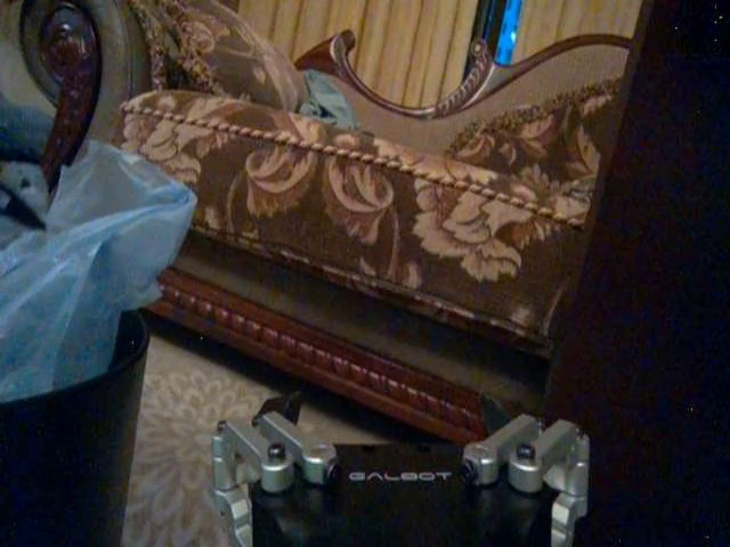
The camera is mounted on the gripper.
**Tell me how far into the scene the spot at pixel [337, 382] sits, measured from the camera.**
77.2 centimeters

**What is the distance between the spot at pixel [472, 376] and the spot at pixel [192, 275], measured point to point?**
63.5 centimeters

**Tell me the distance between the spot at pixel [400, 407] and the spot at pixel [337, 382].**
13.7 centimeters

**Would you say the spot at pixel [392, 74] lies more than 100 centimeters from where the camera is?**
yes

